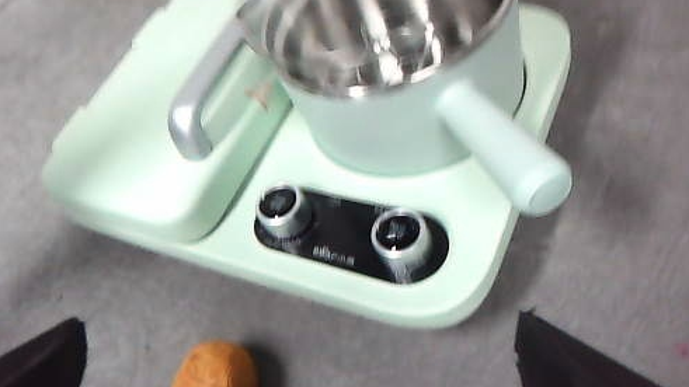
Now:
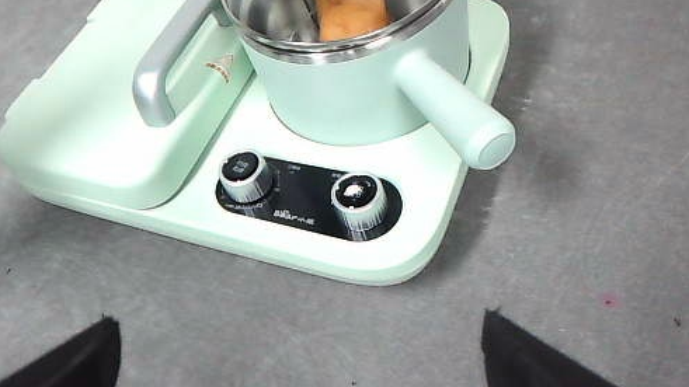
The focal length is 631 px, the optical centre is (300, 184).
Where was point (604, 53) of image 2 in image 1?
[680, 64]
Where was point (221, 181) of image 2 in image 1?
[258, 217]
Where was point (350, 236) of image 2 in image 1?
[392, 277]
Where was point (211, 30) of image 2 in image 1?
[247, 58]
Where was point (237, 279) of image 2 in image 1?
[280, 314]
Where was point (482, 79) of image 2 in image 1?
[538, 102]
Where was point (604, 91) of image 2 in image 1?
[680, 108]
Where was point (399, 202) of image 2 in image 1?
[445, 242]
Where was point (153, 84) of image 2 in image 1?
[188, 118]
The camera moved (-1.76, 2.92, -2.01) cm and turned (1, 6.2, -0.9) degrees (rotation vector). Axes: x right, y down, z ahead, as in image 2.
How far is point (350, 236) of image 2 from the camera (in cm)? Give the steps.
Match in image 1: (392, 277)
Lens distortion: small
Without the rotation = (392, 277) rotated by (-1, -6.2, 0.9) degrees = (322, 288)
Disparity in y = 288 − 236 = 52 px
Pixels from centre = 288 − 184 = 104 px
Depth = (focal length × move down − pixels from centre × move ahead) ÷ disparity = (631 × 2.92 − 104 × (-2.01)) ÷ 52 = (1842.52 − (-209.04)) ÷ 52 = 2051.56 ÷ 52 = 39.5 cm
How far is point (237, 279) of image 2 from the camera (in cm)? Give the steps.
Match in image 1: (280, 314)
Lens distortion: small
Without the rotation = (280, 314) rotated by (-1, -6.2, 0.9) degrees = (209, 326)
Disparity in y = 326 − 279 = 47 px
Pixels from centre = 326 − 184 = 142 px
Depth = (focal length × move down − pixels from centre × move ahead) ÷ disparity = (631 × 2.92 − 142 × (-2.01)) ÷ 47 = (1842.52 − (-285.42)) ÷ 47 = 2127.94 ÷ 47 = 45.3 cm
